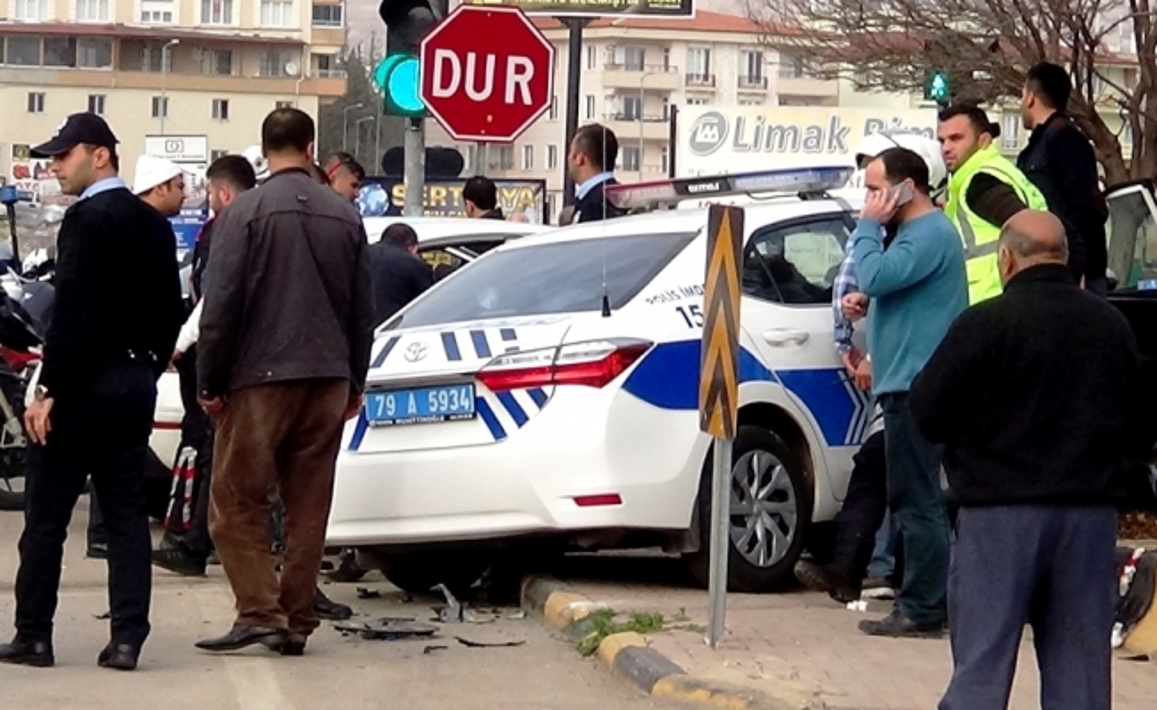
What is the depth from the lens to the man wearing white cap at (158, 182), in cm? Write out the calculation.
Opposite edges: (162, 157), (163, 216)
Real span parallel to the image plane ≈ 24.3 cm
Span in pixels = √((163 - 162)² + (216 - 157)²) = 59 px
Focal length ≈ 2250 px
Depth = focal length · real span / span in pixels = 2250 · 24.3 / 59 = 926.7 cm
